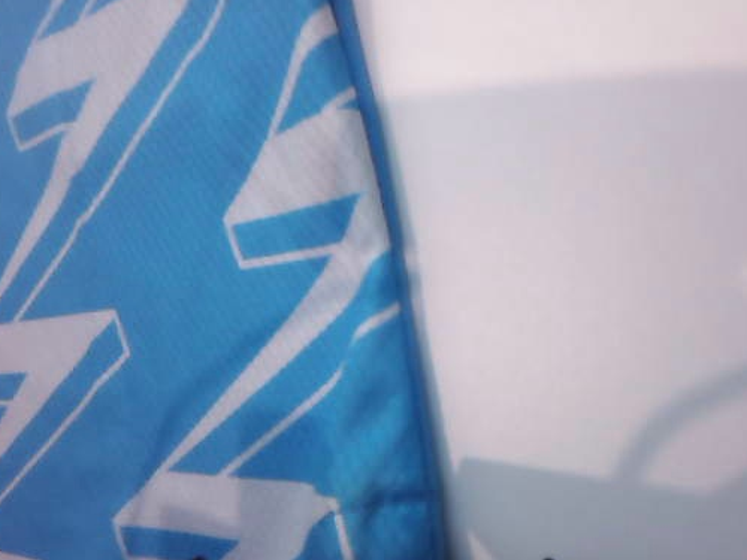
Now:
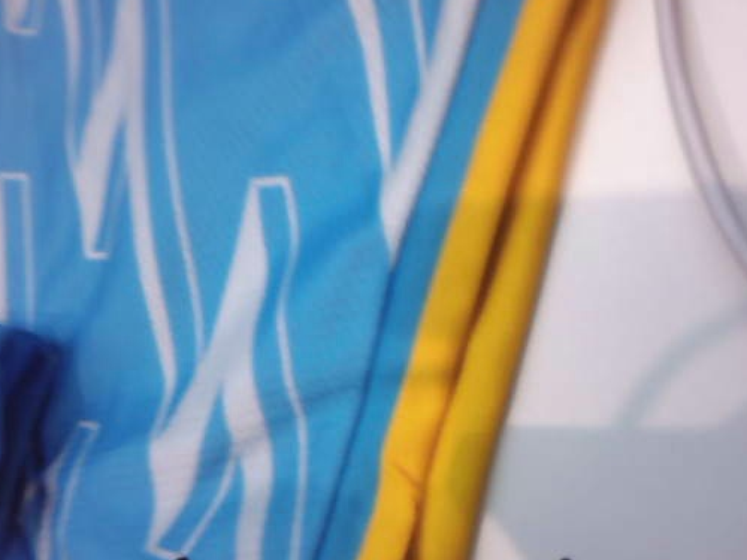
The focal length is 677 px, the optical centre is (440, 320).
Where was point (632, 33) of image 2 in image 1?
out of view
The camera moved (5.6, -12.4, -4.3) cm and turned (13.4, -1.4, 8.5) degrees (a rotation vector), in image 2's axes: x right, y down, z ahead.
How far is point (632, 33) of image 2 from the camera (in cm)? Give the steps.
Match in image 1: out of view, so can't triangulate
Depth by eye ≈ 12.6 cm
